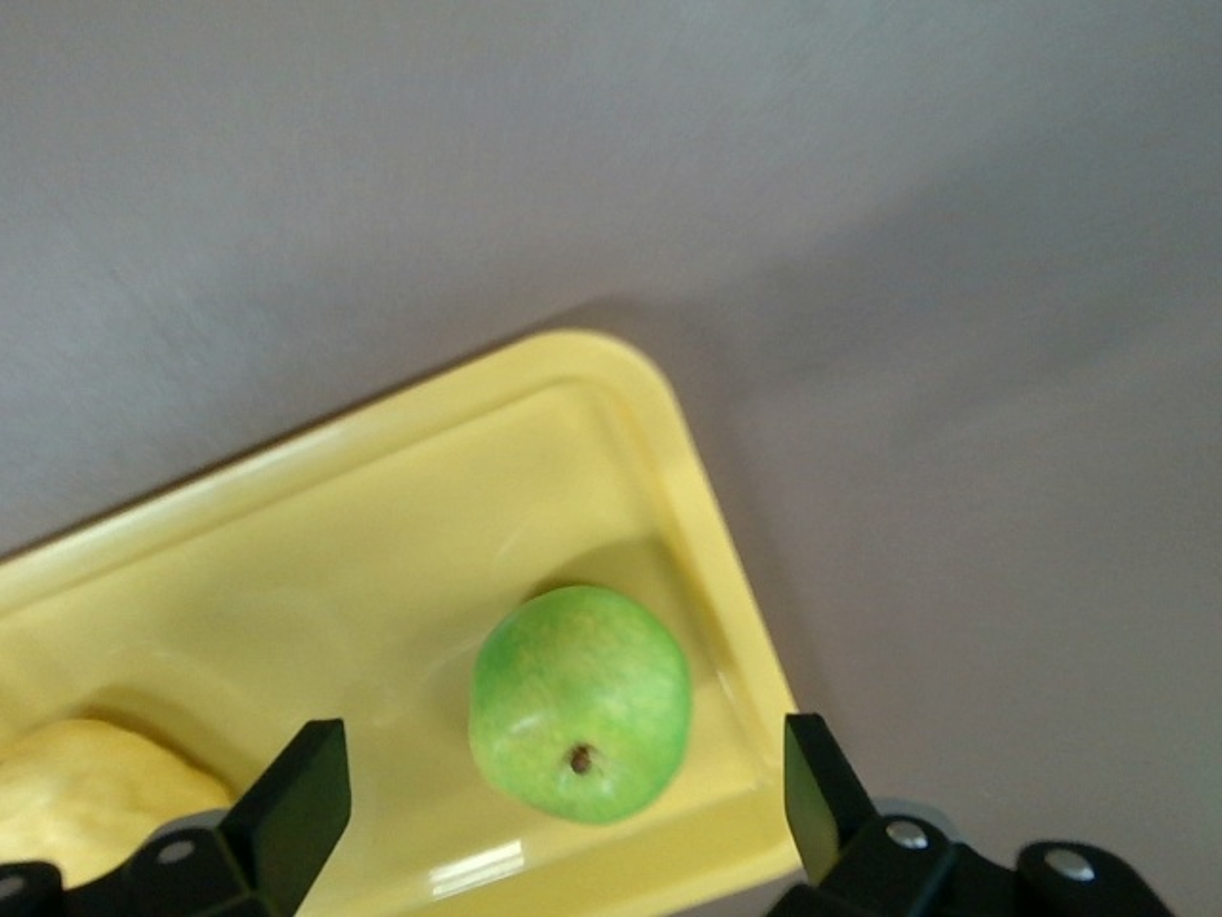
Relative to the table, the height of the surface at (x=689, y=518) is 1.2 inches.
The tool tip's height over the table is 5.4 inches.
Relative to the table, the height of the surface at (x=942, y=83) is 0.0 inches.
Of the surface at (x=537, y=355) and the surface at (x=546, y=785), the surface at (x=546, y=785) is higher.
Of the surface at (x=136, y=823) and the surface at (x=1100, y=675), the surface at (x=136, y=823) is higher.
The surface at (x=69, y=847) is 2.2 inches above the table.
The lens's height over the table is 10.4 inches.
